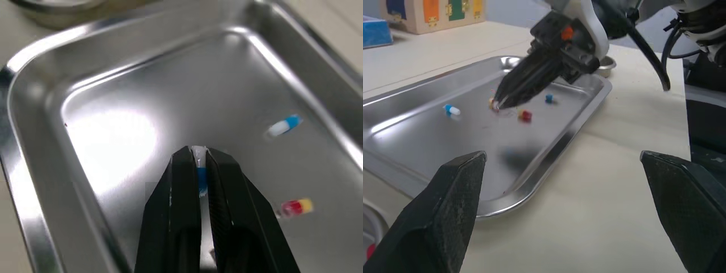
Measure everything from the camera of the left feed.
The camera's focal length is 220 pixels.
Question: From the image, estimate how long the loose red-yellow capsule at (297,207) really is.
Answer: 1.9 cm

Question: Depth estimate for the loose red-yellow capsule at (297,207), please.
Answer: 12.7 cm

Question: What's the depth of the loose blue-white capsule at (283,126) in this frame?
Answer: 14.8 cm

